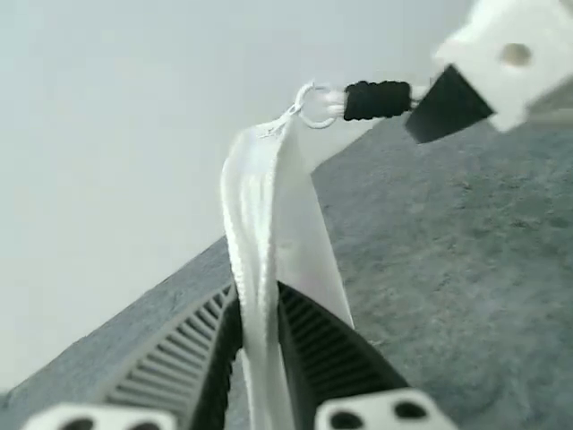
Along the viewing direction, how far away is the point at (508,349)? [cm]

It's roughly 25.0 cm from the lens.

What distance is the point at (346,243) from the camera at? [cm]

The depth is 36.7 cm.

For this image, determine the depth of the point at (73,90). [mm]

The depth is 428 mm.

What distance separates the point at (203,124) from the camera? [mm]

Roughly 519 mm.

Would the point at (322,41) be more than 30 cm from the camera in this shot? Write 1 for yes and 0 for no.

1

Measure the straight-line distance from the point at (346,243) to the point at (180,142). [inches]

It's about 10.4 in.

